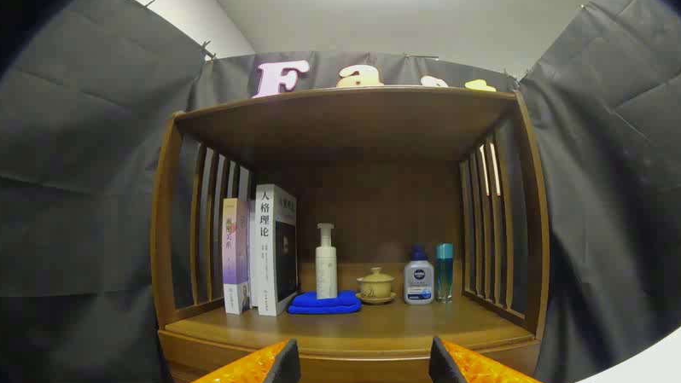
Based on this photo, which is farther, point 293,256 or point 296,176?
point 296,176

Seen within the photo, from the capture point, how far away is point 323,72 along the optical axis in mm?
1726

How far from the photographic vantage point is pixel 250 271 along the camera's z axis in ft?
1.600

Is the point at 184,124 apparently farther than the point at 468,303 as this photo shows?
No

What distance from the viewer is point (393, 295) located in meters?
0.530

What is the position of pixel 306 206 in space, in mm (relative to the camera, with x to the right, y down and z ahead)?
(-83, 39, 682)

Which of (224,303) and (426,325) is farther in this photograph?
(224,303)

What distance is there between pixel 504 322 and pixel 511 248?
5.25 inches

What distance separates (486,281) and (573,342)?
0.676 meters

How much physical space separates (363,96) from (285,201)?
0.286 m

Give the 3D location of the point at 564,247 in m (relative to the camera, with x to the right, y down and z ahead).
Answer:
(0.818, 0.203, 0.766)

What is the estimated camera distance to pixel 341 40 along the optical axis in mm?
2189

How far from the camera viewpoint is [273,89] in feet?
5.289

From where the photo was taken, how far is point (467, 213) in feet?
1.922

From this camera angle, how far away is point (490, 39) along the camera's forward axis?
6.533 feet

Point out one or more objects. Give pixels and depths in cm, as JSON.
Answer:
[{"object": "teal bottle", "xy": [445, 269], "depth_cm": 51.8}, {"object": "brown wooden cabinet", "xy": [346, 337], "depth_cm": 33.1}, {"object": "white pump bottle", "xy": [327, 261], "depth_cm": 53.9}, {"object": "countertop", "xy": [415, 327], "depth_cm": 35.6}, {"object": "small lidded cup", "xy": [375, 287], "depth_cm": 51.7}, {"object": "folded blue cloth", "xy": [325, 303], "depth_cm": 46.2}]

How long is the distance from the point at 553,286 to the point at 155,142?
1714mm

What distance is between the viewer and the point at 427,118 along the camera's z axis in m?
0.449
